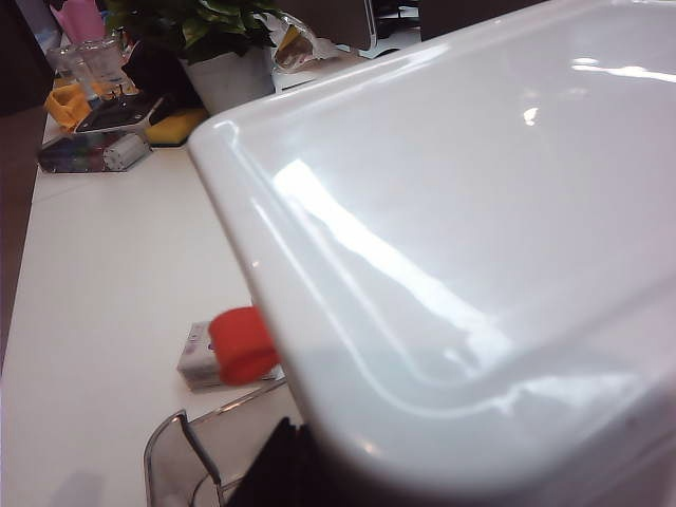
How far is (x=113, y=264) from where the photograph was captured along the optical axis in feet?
1.908

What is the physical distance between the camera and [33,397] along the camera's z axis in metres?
0.426

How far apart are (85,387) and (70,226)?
349mm

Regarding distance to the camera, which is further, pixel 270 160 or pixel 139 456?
pixel 139 456

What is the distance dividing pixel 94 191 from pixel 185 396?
516mm

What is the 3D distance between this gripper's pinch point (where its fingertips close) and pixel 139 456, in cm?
31.5

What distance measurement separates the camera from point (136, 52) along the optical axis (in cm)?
94.4

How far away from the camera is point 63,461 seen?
14.35 inches

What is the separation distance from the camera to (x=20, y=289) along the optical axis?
57.9 cm

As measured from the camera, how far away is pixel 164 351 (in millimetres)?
440

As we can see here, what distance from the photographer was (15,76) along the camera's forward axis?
3.323 m

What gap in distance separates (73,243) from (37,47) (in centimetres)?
207.2

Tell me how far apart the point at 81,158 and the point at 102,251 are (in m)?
0.318

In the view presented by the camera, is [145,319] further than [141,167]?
No

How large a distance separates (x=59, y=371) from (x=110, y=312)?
0.078 metres

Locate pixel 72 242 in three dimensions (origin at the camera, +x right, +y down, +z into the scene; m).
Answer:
(-0.365, -0.013, 0.649)

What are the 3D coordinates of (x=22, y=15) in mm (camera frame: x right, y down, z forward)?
(-1425, -1050, 2118)

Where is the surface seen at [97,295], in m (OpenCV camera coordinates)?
(-0.273, 0.048, 0.535)

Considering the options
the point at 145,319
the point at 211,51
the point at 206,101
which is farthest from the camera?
the point at 206,101

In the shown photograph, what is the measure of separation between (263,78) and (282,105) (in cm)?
75.1

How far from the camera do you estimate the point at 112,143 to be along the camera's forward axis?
84.7 centimetres

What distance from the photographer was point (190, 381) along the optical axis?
1.267ft

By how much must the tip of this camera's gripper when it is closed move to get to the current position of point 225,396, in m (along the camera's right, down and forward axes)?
(-0.085, 0.078, 0.286)

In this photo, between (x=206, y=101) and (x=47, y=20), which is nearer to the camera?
(x=206, y=101)

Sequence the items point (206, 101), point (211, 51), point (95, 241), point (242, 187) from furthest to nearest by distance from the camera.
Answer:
point (206, 101), point (211, 51), point (95, 241), point (242, 187)

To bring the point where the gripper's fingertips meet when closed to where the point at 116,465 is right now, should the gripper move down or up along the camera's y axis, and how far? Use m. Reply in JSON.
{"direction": "down", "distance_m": 0.118}
